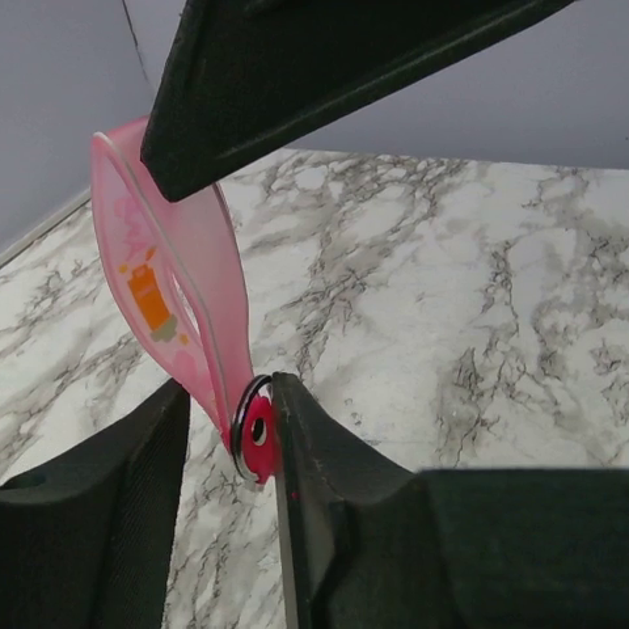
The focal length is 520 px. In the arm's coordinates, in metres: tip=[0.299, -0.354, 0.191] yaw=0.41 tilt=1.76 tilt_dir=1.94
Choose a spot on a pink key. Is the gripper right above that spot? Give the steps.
Pink key: at (174, 281)
Spot straight below the gripper: (230, 385)
Gap right in the image ~ -0.005 m
Gap up in the image ~ -0.002 m
Image right, in the arm's axes = (cos(yaw), sin(yaw)) = (cos(0.41), sin(0.41)) = (0.917, 0.399)
Image up, in the arm's axes = (-sin(yaw), cos(yaw)) = (-0.399, 0.917)
Move = gap right * image right + gap up * image up = -0.005 * (0.917, 0.399) + (-0.002) * (-0.399, 0.917) = (-0.004, -0.004) m
Target = tip + move = (0.299, -0.354) + (-0.004, -0.004) = (0.295, -0.358) m
Distance to move = sqrt((-0.004)**2 + (-0.004)**2) = 0.006 m
Lined up (within 0.02 m)? 0.006 < 0.02, so yes
